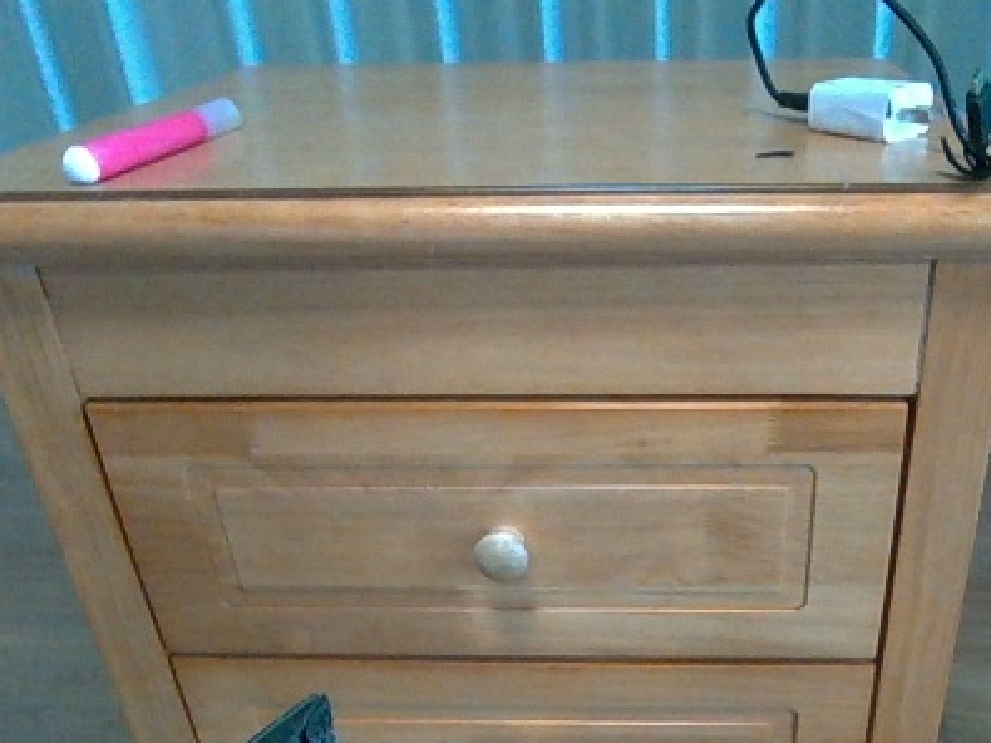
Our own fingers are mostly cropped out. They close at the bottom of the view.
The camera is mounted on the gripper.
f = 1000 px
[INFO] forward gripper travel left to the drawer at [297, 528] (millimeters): 337
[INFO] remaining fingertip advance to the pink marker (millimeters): 354
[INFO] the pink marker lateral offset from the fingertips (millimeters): 236 to the left
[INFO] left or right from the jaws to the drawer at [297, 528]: left
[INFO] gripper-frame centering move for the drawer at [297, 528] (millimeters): 180 to the left / 188 down
